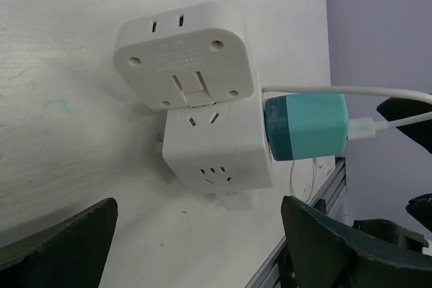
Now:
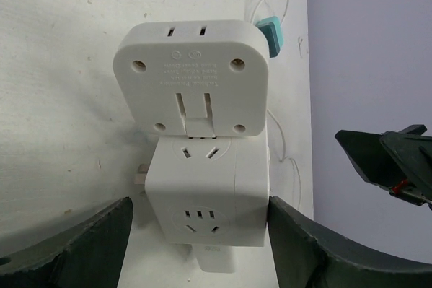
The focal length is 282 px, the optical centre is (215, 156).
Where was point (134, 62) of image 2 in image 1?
moved
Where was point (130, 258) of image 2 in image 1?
hidden
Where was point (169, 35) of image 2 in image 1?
moved
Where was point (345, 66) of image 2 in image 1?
out of view
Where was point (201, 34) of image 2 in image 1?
moved
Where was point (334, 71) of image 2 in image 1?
out of view
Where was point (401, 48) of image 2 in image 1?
out of view
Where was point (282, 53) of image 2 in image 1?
out of view
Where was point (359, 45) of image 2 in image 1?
out of view
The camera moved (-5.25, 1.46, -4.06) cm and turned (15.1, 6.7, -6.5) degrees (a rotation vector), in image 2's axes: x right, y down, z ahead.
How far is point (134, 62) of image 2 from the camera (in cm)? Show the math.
Same point in image 1: it moved, so can't triangulate
Depth by eye ≈ 10.8 cm
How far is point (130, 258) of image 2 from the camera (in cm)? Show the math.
Same point in image 1: hidden, so can't triangulate
Depth by eye ≈ 17.1 cm
